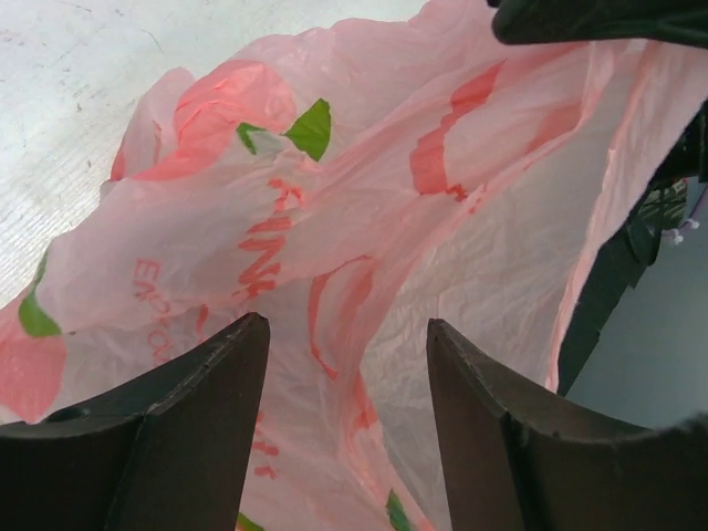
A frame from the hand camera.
Query: Estimate how far from the lens the surface at (167, 428) is.
Result: Roughly 8 centimetres from the viewpoint.
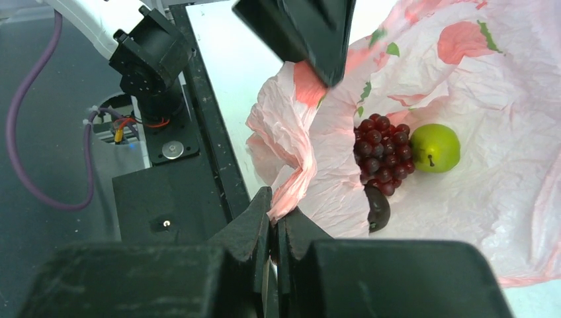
Query: Estimate how far from the lens the surface at (432, 120) is.
Result: Roughly 42 centimetres from the viewpoint.
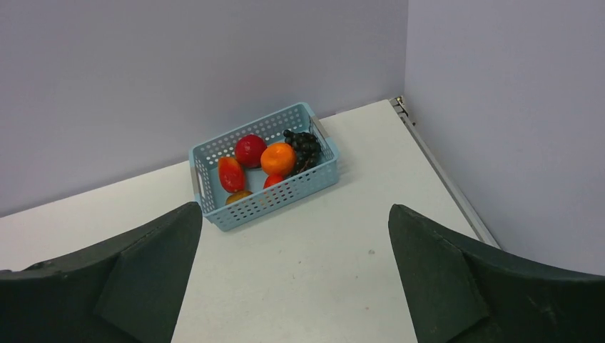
Query: Estimate how far from the lens the surface at (470, 66) is.
Result: Roughly 50 centimetres from the viewpoint.
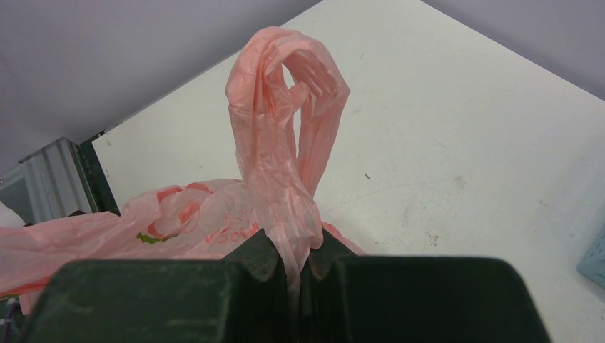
Query: Estimate how far from the lens the surface at (206, 97) is.
Result: Roughly 60 centimetres from the viewpoint.
